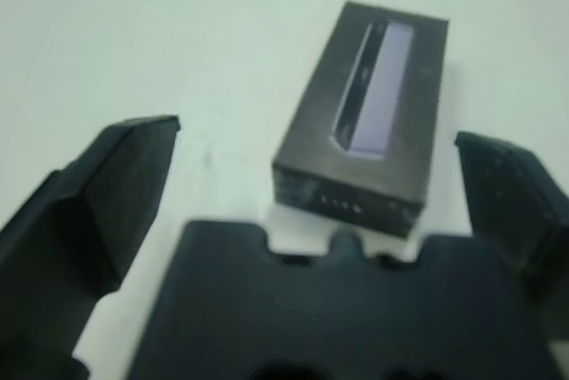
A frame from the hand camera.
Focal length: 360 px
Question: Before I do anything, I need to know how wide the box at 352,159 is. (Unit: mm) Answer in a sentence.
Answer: Measured across, the box at 352,159 comes to 50 mm.

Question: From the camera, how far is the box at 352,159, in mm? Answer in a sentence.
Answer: The box at 352,159 sits 123 mm from the camera.

